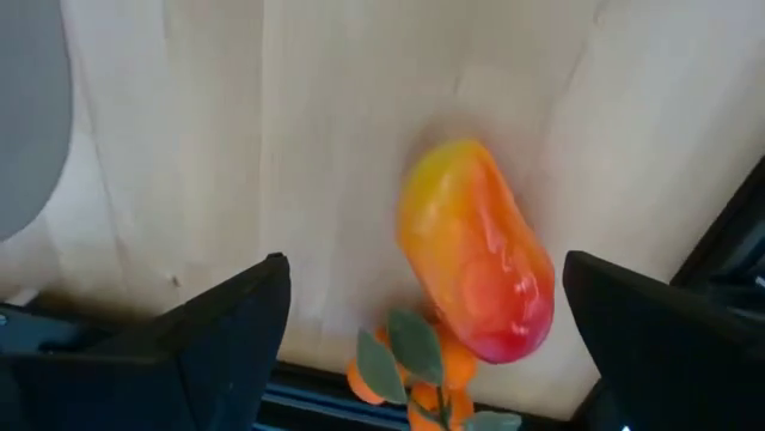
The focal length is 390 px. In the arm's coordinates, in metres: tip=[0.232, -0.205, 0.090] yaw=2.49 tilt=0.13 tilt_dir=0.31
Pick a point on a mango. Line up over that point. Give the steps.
Mango: at (479, 266)
Spot straight below the gripper: (416, 184)
Offset right in the image ≈ 0.029 m
Offset up in the image ≈ -0.032 m
Image right, in the arm's axes = (cos(yaw), sin(yaw)) = (cos(2.49), sin(2.49)) = (-0.795, 0.606)
Image up, in the arm's axes = (-sin(yaw), cos(yaw)) = (-0.606, -0.795)
Move = offset right × image right + offset up × image up = 0.029 × (-0.795, 0.606) + (-0.032) × (-0.606, -0.795) = (-0.004, 0.043) m
New position = tip + move = (0.232, -0.205) + (-0.004, 0.043) = (0.228, -0.162) m
Distance to move = √((-0.004)² + 0.043²) = 0.043 m
Already lined up (within 0.02 m)? 0.043 ≥ 0.02, so no
